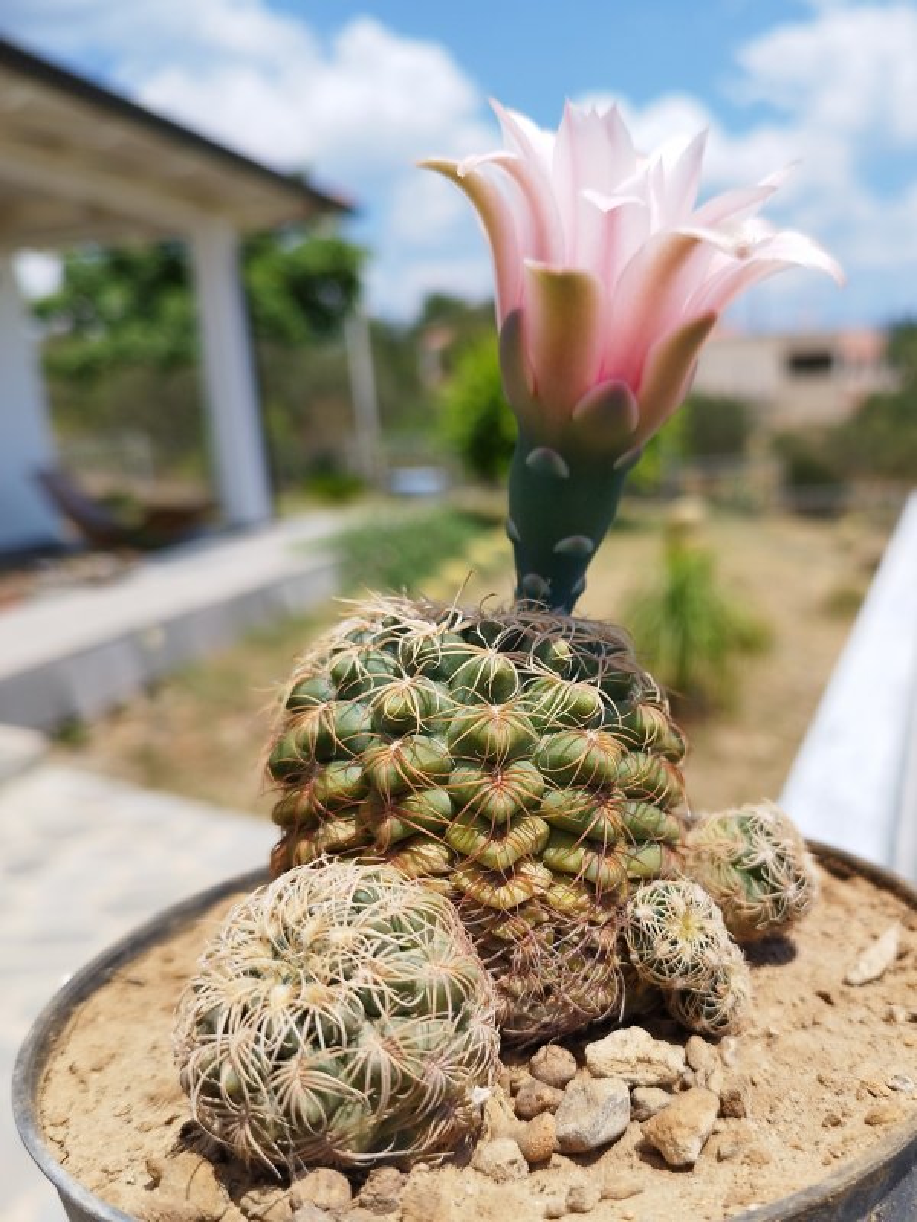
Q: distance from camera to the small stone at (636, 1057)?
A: 22.5 centimetres.
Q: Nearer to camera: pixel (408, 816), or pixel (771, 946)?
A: pixel (408, 816)
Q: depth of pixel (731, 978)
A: I'd say 23.3 centimetres.
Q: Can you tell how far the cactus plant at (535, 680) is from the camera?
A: Maybe 23.0 centimetres.
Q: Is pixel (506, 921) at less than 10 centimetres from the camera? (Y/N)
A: N
